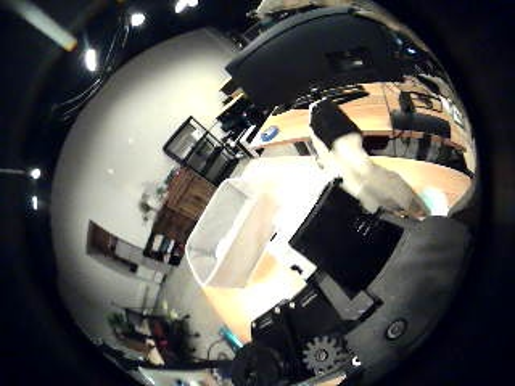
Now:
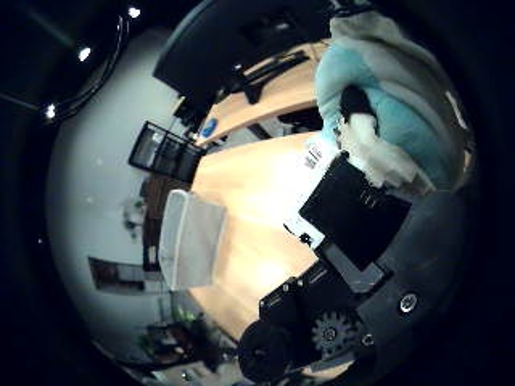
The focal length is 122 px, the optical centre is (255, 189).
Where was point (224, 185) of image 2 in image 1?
[282, 188]
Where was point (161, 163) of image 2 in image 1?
[194, 159]
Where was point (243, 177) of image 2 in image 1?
[307, 184]
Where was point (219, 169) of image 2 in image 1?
[276, 173]
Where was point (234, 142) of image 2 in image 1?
[269, 157]
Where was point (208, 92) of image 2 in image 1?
[277, 101]
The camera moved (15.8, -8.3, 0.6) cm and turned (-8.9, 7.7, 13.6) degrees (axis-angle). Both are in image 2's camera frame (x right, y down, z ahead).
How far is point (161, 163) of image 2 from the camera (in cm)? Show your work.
Same point in image 1: (194, 159)
Lens distortion: too large to triangulate
Depth ≈ 212.0 cm
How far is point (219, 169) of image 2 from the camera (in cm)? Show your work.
Same point in image 1: (276, 173)
Lens distortion: small
Corrected for the turn = (276, 173) rotated by (8.9, -7.7, -13.6) degrees = (253, 151)
Parallax in x = 253 − 219 = 34 px
Pixels from centre = 253 − 255 = -2 px
Depth = (focal length × move right − pixels from centre × move ahead) / parallax = (122 × 15.8 − (-2) × 0.6) / 34 = (1927.6 − (-1.2)) / 34 = 1928.8 / 34 = 56.7 cm
